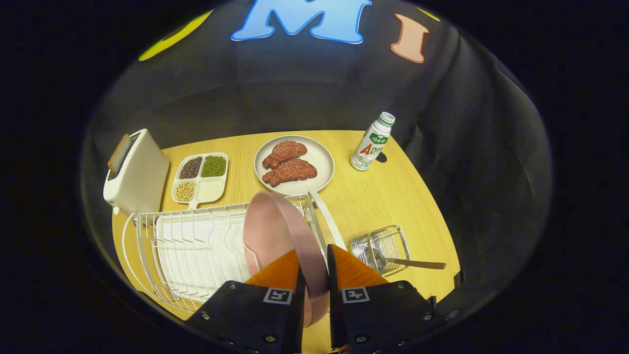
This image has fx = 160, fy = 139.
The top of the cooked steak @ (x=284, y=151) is 0.029 m above the table.
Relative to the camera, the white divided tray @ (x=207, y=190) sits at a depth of 0.307 m.
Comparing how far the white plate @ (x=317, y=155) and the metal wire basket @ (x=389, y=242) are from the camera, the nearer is the metal wire basket.
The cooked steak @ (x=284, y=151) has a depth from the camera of 0.412 m.
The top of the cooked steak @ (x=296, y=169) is 0.028 m above the table.
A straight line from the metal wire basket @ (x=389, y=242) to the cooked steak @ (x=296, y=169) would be 0.299 m long.
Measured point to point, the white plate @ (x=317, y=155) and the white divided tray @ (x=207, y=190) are 0.306 m apart.
